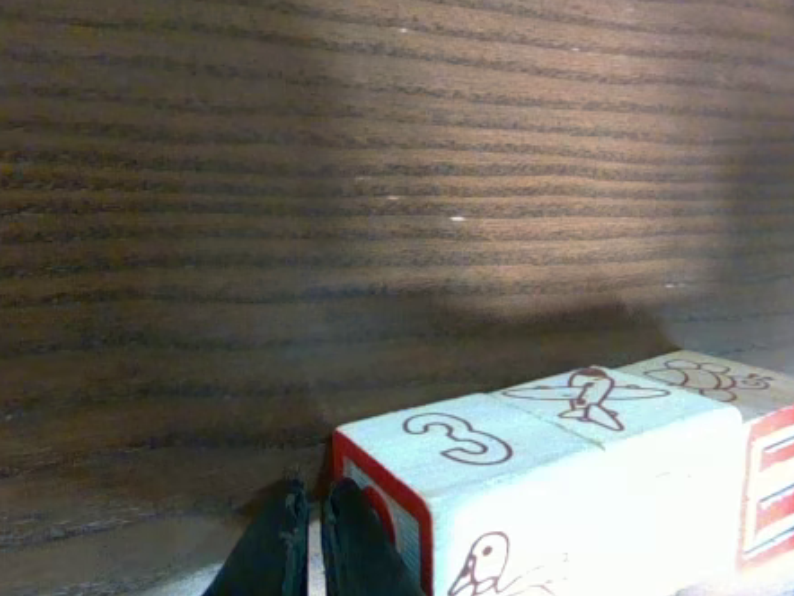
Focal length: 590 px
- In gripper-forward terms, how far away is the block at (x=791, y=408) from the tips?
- Close to 0.011 m.
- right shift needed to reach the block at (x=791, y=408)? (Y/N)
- Y.
